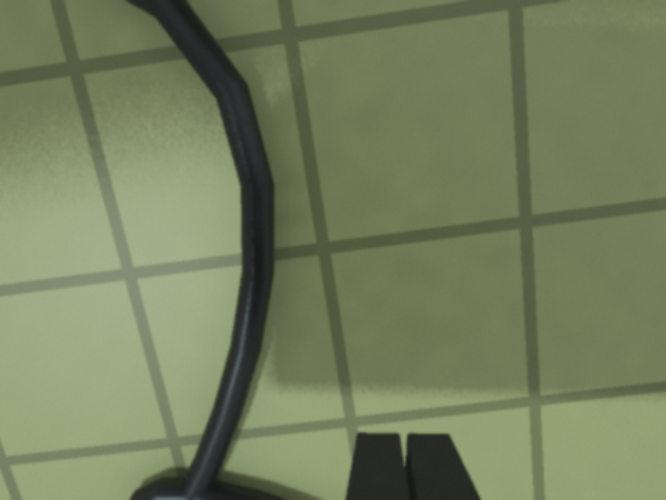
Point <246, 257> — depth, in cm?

approximately 10.6cm

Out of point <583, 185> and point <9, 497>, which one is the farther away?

point <9, 497>

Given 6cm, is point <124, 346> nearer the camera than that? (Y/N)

N

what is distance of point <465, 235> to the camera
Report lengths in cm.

approximately 10.9cm

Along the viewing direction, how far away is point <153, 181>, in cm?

approximately 10.9cm

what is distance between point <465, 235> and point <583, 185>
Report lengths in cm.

approximately 2.5cm

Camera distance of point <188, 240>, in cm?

approximately 11.2cm

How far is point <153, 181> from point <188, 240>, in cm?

approximately 1.4cm

